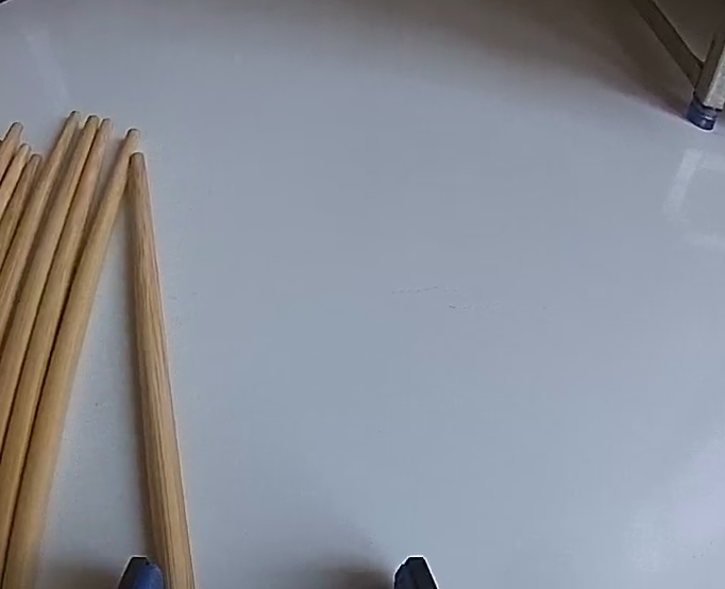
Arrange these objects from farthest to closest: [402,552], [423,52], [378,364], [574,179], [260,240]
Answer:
[423,52]
[574,179]
[260,240]
[378,364]
[402,552]

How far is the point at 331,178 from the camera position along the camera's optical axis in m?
0.193

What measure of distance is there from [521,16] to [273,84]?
12.3 cm

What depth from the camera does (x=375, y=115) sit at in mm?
215

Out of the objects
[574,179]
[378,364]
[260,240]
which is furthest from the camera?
[574,179]

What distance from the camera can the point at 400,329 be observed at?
15.9 cm

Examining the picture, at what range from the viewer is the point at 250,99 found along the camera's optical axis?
0.721 ft

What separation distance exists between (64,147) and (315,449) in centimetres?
13.7

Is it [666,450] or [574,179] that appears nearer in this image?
[666,450]

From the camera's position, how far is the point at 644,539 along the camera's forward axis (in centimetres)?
12.8

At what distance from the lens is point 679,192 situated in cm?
20.1

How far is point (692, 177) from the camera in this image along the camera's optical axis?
0.208m

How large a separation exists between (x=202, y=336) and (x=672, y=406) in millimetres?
118

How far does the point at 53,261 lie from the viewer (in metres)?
0.166

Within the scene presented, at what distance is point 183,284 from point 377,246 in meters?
0.052

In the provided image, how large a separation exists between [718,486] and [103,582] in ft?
0.467

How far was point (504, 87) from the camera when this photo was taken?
231mm

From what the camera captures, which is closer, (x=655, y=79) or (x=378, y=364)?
(x=378, y=364)

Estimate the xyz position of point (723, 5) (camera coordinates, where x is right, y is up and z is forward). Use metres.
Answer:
(0.176, 0.148, 0.262)

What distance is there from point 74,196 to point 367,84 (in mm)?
107

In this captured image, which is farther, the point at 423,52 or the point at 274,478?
the point at 423,52

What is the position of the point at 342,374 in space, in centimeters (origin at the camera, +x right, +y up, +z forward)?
(-0.5, -1.8, 15.0)

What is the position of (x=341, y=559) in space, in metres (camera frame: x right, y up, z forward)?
(-0.003, -0.053, 0.123)
